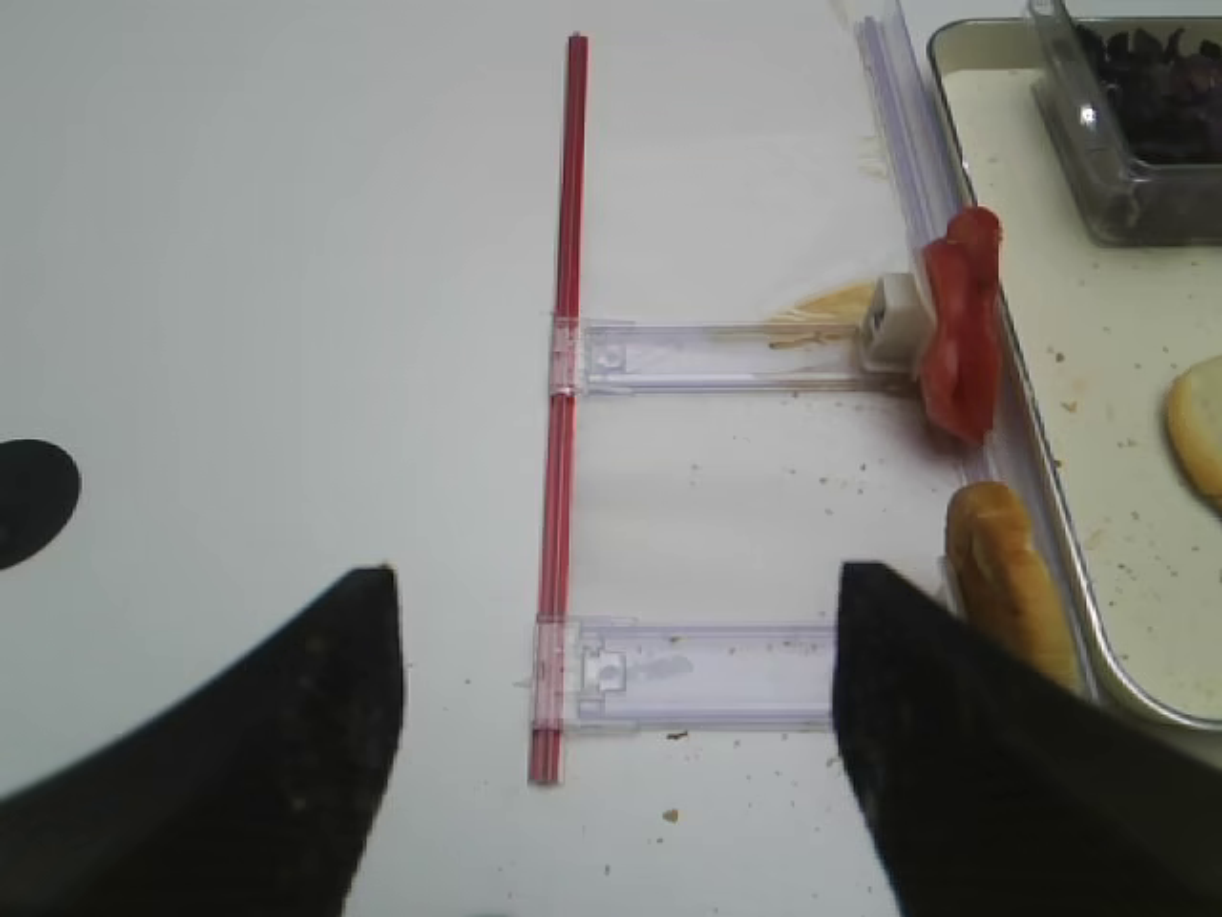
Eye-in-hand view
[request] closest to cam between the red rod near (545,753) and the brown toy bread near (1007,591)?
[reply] the brown toy bread
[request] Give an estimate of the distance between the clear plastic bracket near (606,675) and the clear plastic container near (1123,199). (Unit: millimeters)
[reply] 306 millimeters
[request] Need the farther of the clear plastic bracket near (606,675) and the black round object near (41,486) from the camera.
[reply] the black round object
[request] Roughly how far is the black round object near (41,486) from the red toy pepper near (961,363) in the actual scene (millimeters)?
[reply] 364 millimeters
